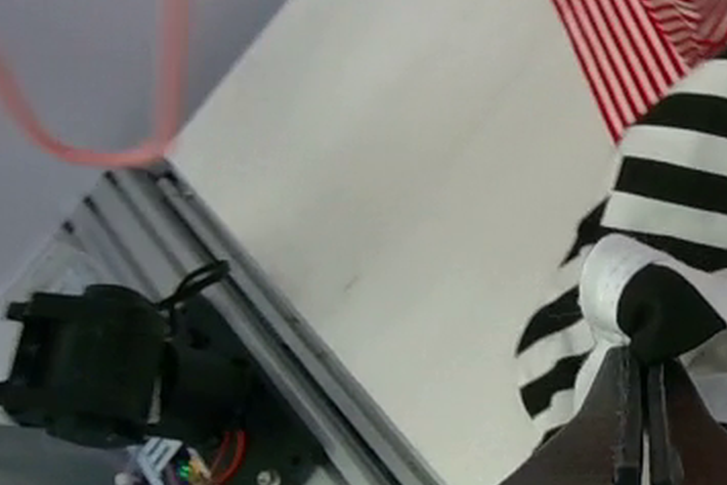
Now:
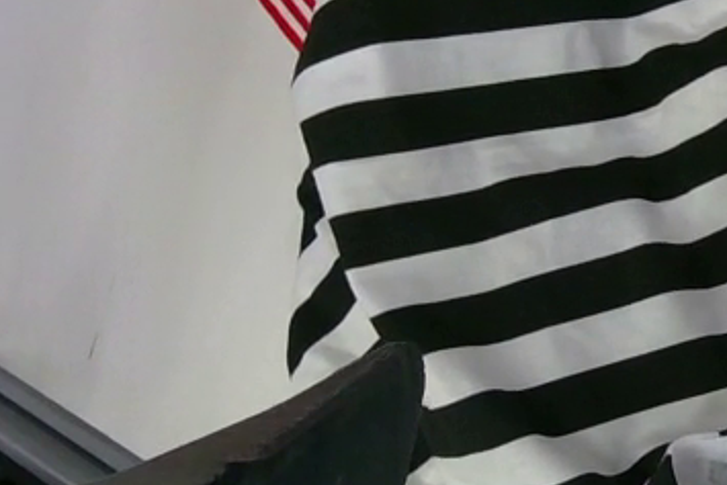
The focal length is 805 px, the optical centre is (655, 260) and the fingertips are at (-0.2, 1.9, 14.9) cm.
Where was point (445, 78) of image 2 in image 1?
out of view
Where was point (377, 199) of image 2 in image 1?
[649, 227]
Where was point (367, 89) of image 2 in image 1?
[678, 156]
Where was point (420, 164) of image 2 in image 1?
[690, 218]
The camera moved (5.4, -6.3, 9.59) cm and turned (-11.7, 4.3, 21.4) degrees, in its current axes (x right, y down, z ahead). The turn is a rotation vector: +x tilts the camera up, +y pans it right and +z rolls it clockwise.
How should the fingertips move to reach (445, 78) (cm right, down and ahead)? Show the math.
Same point in image 1: out of view, so can't triangulate
Estimated depth ≈ 29.1 cm
Right of the camera = (x - centre x) * depth / focal length = (445 - 655) * 29.1 / 805 = -7.6 cm
Down from the camera = (y - centre y) * depth / focal length = (78 - 260) * 29.1 / 805 = -6.6 cm
Offset = (right, down, depth) - fingertips = (-7.6, -6.6, 29.1) - (-0.2, 1.9, 14.9) = (-7.4, -8.5, 14.2) cm
Would closing now pinch that exact spot? no
